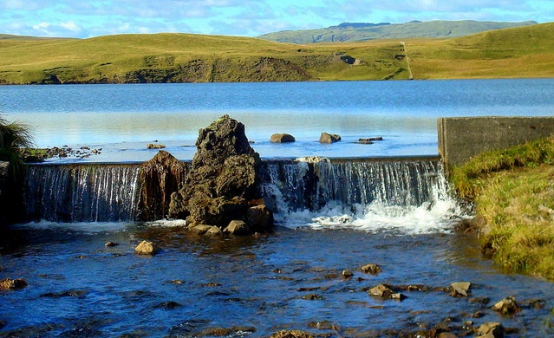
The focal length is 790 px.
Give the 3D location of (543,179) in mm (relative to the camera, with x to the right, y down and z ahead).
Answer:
(6781, 276, 19991)

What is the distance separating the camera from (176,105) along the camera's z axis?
66.6 meters

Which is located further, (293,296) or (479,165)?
(479,165)

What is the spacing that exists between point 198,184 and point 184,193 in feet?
1.63

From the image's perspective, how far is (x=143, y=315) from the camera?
44.2 ft

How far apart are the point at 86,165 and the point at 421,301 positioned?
13383 mm

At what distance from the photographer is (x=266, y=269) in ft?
54.5

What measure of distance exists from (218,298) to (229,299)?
0.68 feet

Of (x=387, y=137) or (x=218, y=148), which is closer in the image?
(x=218, y=148)

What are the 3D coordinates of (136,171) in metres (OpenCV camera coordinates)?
(-4.23, 0.06, 23.75)

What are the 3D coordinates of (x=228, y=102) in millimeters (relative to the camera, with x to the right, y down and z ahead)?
(-4322, -5907, 70148)

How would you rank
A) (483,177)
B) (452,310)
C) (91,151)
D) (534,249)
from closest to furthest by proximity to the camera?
(452,310)
(534,249)
(483,177)
(91,151)

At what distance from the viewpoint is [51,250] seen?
1907 centimetres

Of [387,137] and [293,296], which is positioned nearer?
[293,296]

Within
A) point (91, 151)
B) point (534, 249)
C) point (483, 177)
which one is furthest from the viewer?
point (91, 151)

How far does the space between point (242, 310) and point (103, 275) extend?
4054 mm

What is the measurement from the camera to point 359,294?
47.1 feet

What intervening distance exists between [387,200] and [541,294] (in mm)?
9742

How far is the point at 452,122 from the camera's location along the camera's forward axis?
937 inches

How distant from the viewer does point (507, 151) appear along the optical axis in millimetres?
23143

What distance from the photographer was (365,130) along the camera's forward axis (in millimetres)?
41379

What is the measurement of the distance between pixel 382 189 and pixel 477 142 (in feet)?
10.7

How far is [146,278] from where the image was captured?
16034 millimetres
